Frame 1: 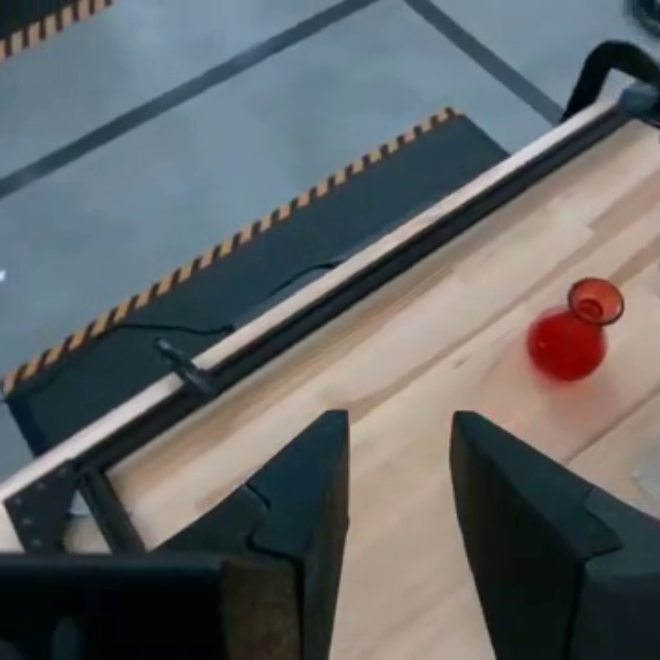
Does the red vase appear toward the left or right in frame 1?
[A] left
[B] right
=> B
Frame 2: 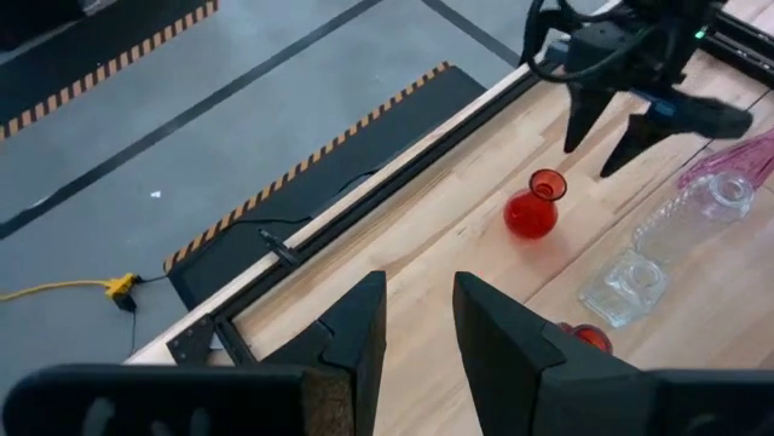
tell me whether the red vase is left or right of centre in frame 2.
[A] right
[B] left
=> A
